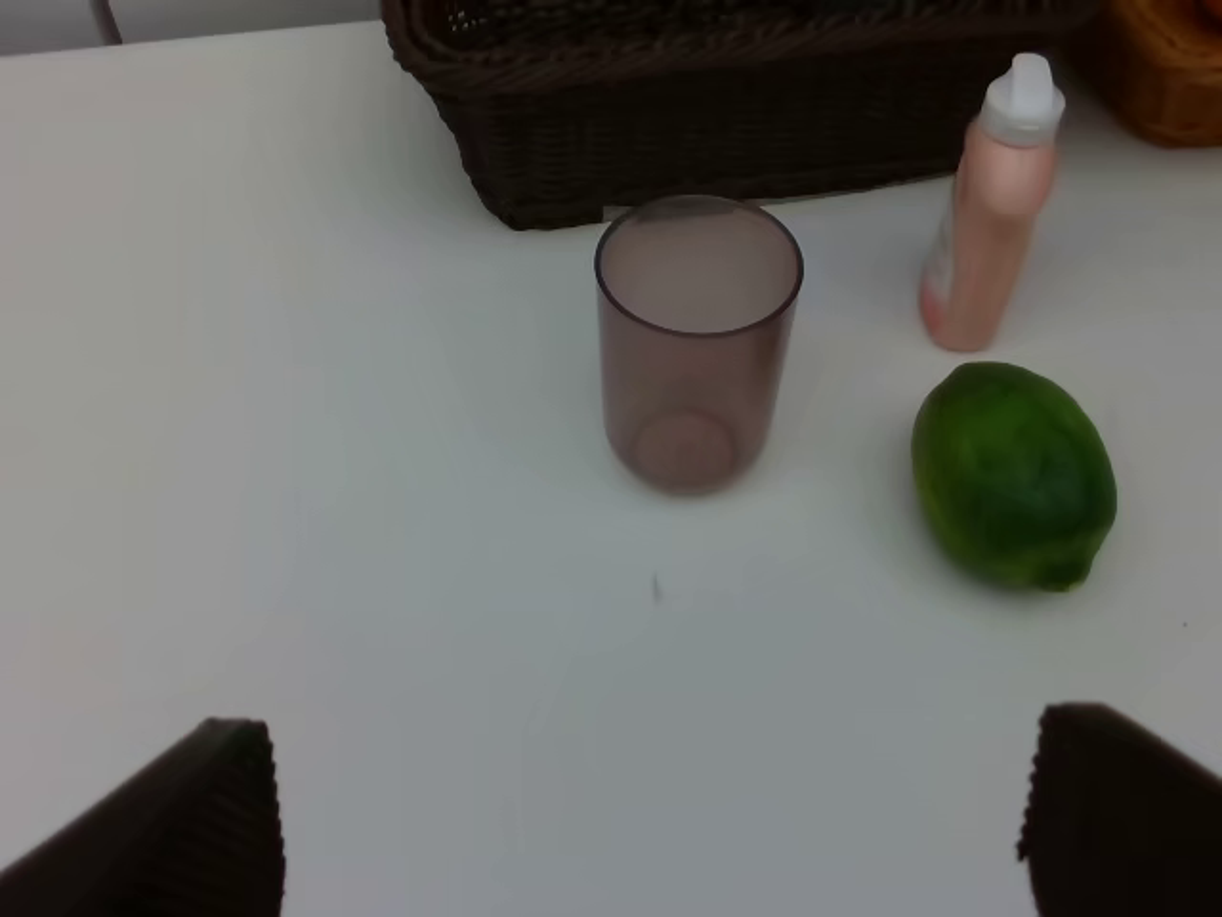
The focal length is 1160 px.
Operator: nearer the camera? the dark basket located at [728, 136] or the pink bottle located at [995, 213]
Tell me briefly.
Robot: The pink bottle, by the look of it.
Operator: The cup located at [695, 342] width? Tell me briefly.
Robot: I'd put it at 6.7 cm.
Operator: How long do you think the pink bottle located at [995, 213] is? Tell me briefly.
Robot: 12.9 cm.
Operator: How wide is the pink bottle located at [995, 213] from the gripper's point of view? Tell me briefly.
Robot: Around 3.3 cm, I'd say.
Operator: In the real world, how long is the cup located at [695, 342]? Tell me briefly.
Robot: It's 11.5 cm long.
